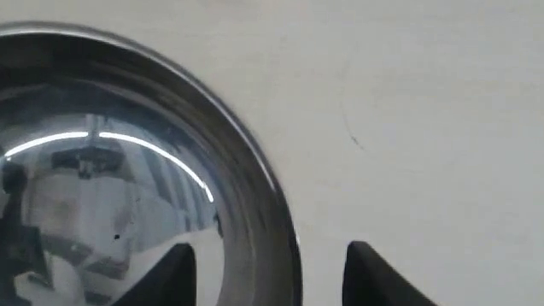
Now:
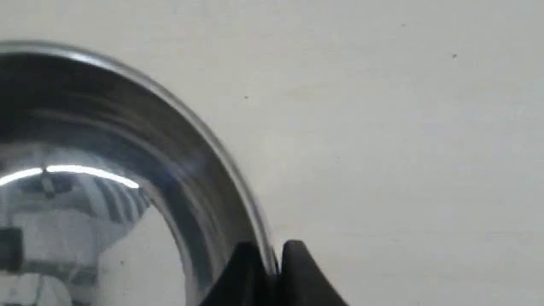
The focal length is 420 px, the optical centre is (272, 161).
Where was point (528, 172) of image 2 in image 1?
out of view
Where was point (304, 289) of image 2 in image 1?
on the gripper
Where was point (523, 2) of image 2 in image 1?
out of view
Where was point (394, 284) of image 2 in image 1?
out of view
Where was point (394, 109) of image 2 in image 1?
out of view
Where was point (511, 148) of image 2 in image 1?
out of view
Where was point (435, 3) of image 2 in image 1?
out of view
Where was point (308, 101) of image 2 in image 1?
out of view
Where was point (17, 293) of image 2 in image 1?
out of view
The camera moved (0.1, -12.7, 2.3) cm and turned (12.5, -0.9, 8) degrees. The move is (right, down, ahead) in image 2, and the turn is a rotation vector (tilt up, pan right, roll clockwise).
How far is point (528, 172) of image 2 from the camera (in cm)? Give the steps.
In image 1: out of view, so can't triangulate
Estimated depth ≈ 15.9 cm
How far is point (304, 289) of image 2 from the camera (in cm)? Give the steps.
In image 1: it moves with the camera, so can't triangulate
Estimated depth ≈ 8.9 cm
